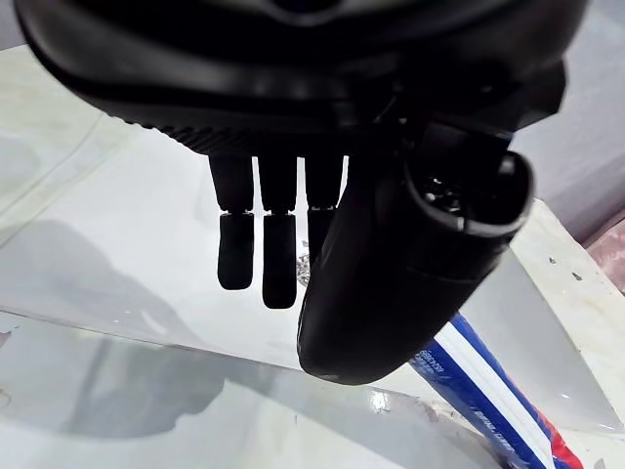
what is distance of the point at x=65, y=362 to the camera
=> 0.146 meters.
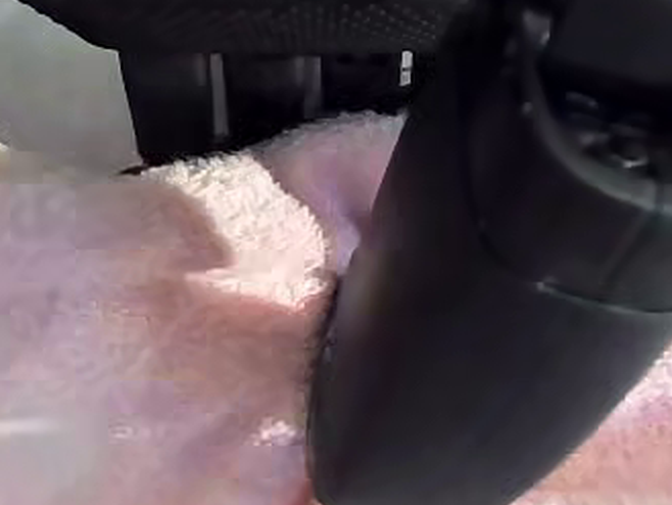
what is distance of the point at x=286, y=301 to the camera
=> 0.088 meters.
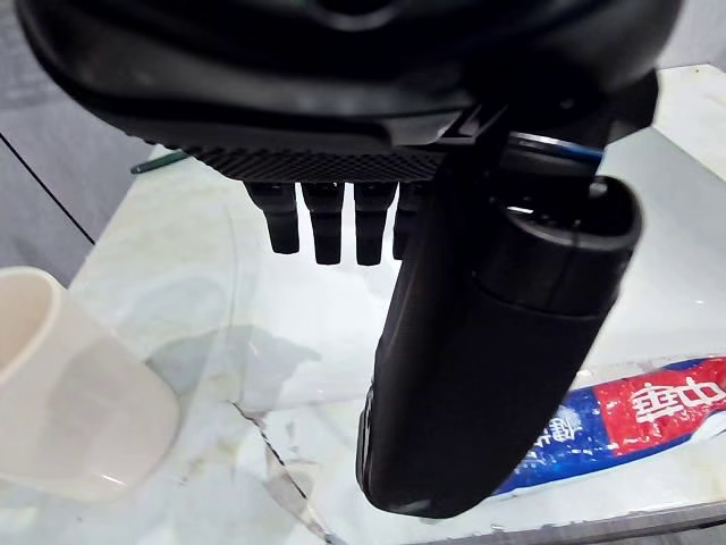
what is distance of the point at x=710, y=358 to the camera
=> 0.229 meters.
